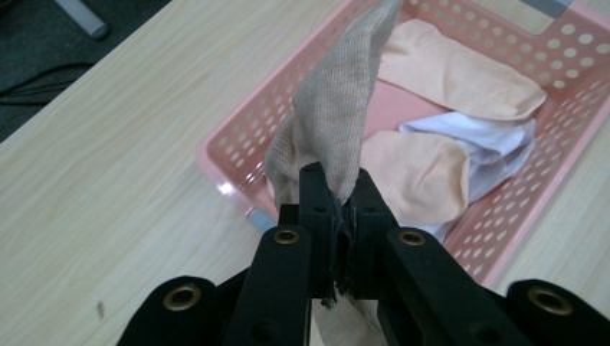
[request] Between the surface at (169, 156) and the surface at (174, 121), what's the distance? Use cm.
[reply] 3.9
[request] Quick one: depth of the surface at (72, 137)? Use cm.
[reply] 33.4
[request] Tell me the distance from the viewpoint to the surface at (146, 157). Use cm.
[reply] 32.2
